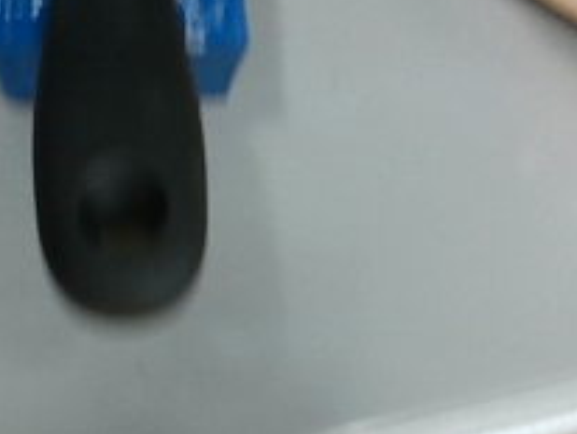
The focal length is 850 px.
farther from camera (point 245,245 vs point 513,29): point 513,29
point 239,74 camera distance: 207 mm
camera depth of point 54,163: 121 mm
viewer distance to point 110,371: 172 mm
